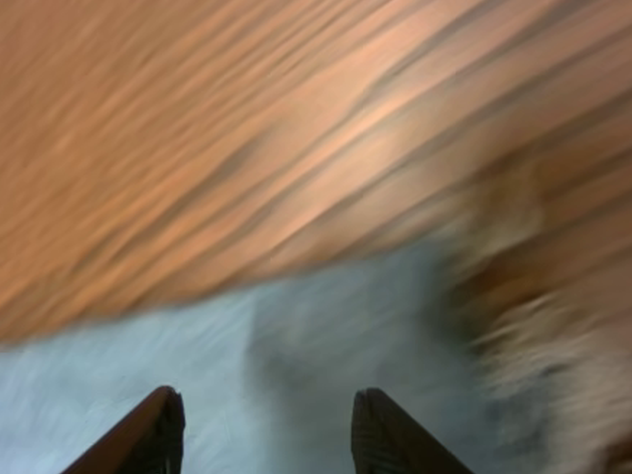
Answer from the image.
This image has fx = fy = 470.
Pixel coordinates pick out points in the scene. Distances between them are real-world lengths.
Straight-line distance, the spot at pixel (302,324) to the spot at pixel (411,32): 79 mm.
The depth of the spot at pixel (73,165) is 143 mm.
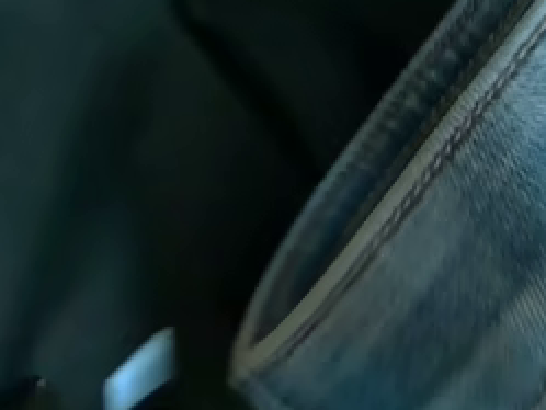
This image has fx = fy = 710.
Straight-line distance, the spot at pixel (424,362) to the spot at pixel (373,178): 36 mm.
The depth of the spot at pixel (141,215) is 141 mm.
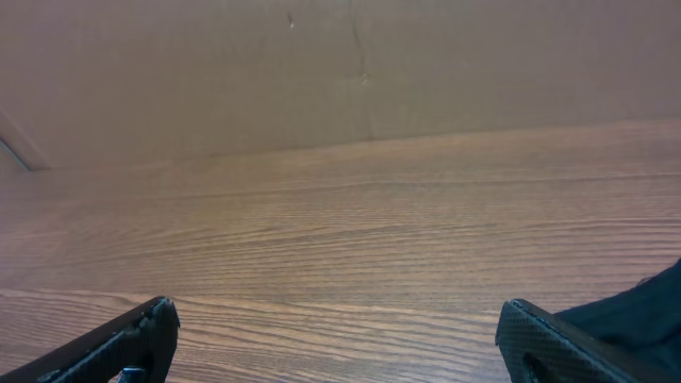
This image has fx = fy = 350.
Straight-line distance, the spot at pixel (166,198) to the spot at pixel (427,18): 513 mm.
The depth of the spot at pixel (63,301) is 405 mm.
